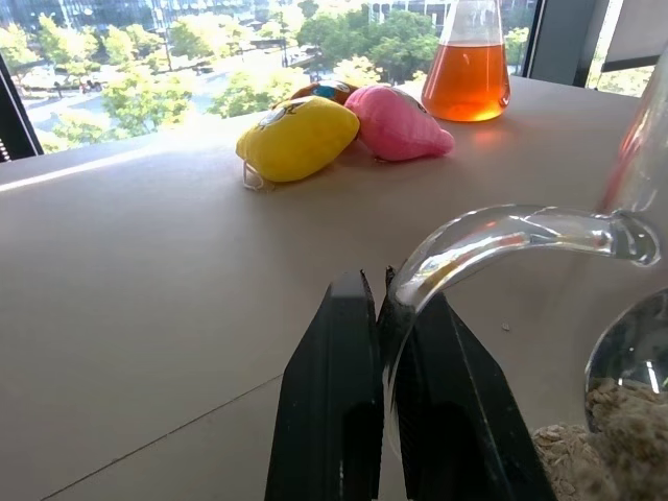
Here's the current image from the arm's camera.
Q: Tell me the distance from the viewpoint to the spot at pixel (278,151). Give it in centimeters. Answer in JSON.
A: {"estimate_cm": 31.5}
Q: Tell me the distance from the viewpoint to the spot at pixel (233,219). Give it in centimeters. Answer in JSON.
A: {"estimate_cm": 29.1}
Q: Tell me the distance from the viewpoint to the spot at pixel (193,306). Give it in centimeters. Answer in JSON.
A: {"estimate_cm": 21.4}
Q: Tell me the distance from the viewpoint to the spot at pixel (144,446). Give it in centimeters. Answer in JSON.
A: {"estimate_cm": 15.0}
Q: Tell me the distance from the viewpoint to the spot at pixel (222,125). Give it in centimeters. Answer in JSON.
A: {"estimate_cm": 46.8}
Q: Tell me the distance from the viewpoint to the spot at pixel (392,96). Give it in centimeters. Answer in JSON.
A: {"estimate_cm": 34.2}
